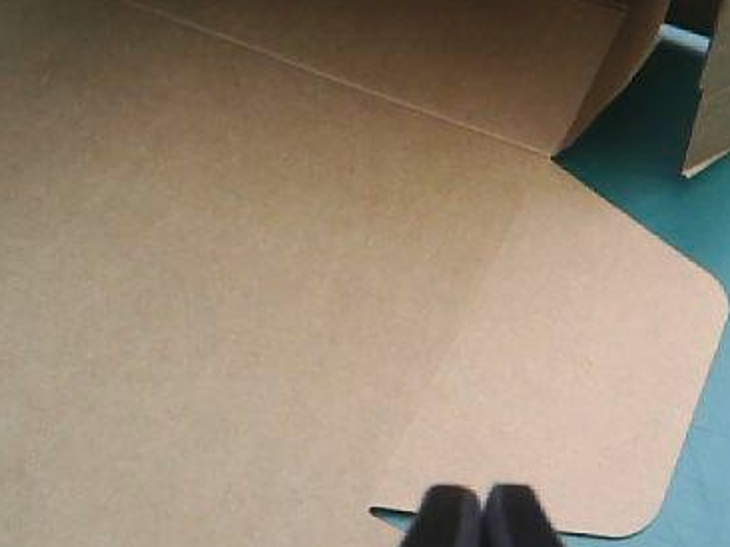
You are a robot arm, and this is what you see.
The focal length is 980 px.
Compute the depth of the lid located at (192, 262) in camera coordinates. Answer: Maybe 42.6 centimetres.
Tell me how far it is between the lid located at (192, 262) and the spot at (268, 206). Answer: Roughly 4.1 centimetres.
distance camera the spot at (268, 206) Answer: Somewhere near 43.9 centimetres.
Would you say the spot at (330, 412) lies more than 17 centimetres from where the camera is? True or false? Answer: True
